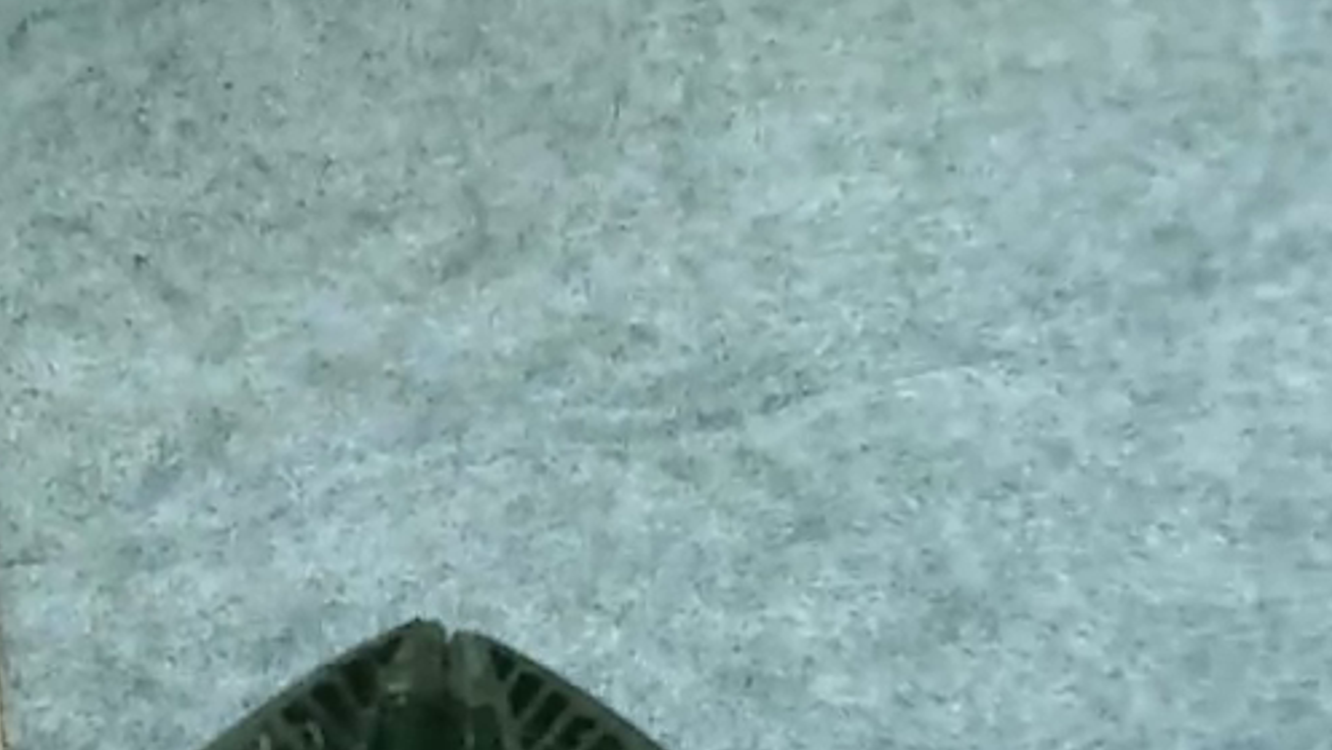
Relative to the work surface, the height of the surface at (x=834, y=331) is 0.0 centimeters.
